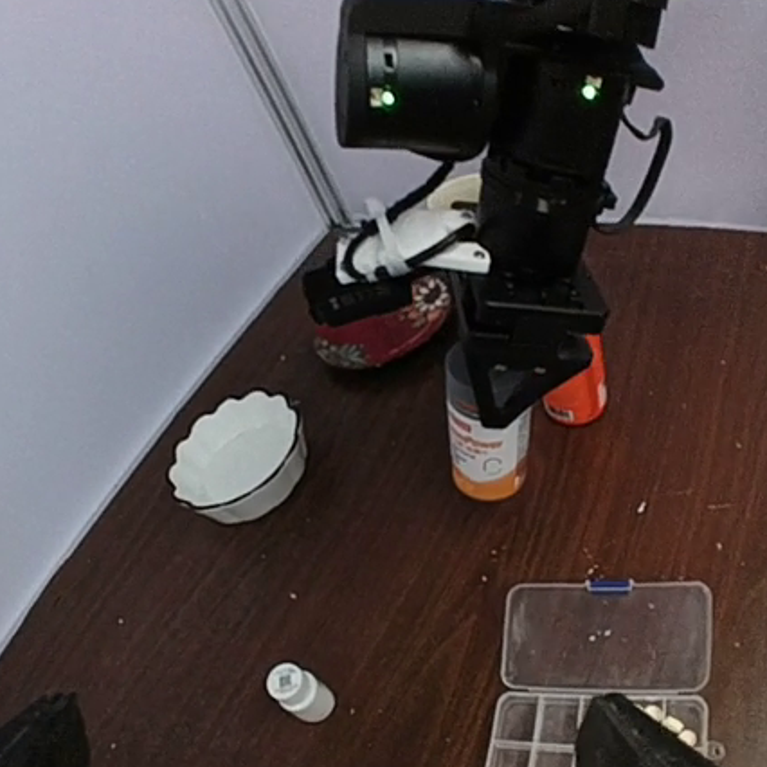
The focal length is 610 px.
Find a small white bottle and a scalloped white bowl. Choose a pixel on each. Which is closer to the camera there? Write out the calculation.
Small white bottle: at (301, 694), depth ≈ 36.0 cm
Scalloped white bowl: at (242, 460), depth ≈ 58.3 cm
Compare the depths: 36.0 < 58.3
Closer: small white bottle
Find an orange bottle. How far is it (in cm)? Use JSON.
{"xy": [577, 404], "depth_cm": 44.2}
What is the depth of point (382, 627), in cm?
41.7
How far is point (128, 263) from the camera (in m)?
0.664
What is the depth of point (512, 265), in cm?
26.9
